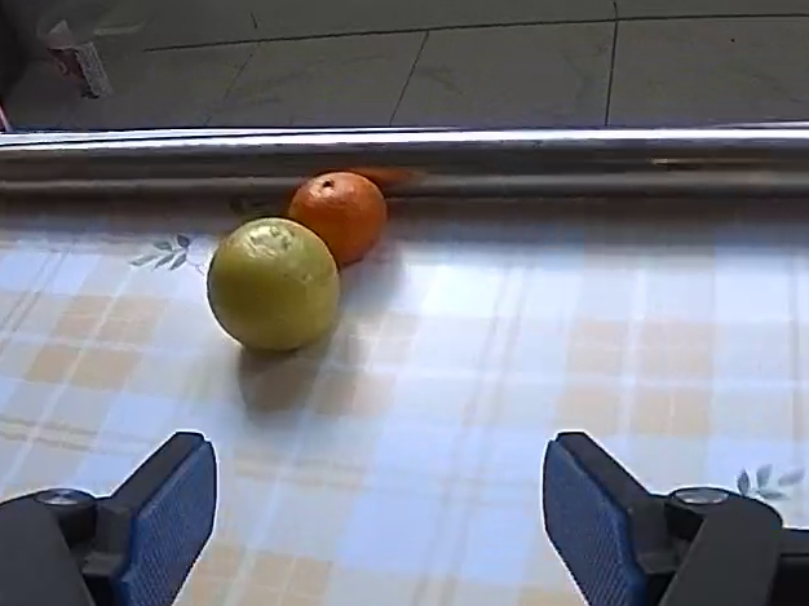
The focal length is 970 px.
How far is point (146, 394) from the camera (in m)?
0.347
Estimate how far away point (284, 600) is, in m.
0.269
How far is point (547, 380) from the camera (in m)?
0.312
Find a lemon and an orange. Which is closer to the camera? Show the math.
Lemon: at (273, 286), depth ≈ 33.1 cm
Orange: at (337, 204), depth ≈ 36.6 cm
Compare the depths: 33.1 < 36.6
Closer to the camera: lemon
